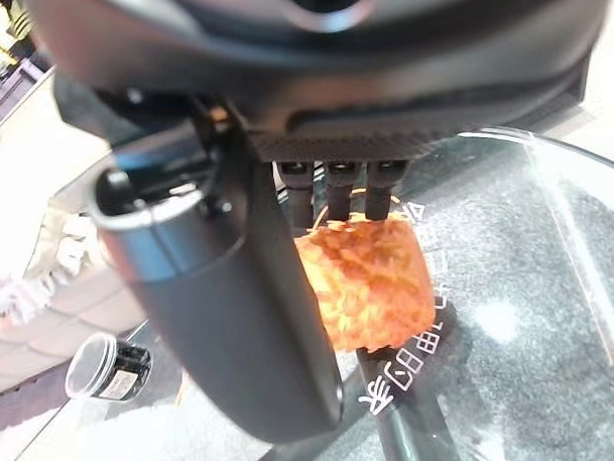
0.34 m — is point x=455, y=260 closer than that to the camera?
yes
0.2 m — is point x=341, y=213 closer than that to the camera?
yes
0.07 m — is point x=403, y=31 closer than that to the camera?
yes
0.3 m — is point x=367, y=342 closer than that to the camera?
yes
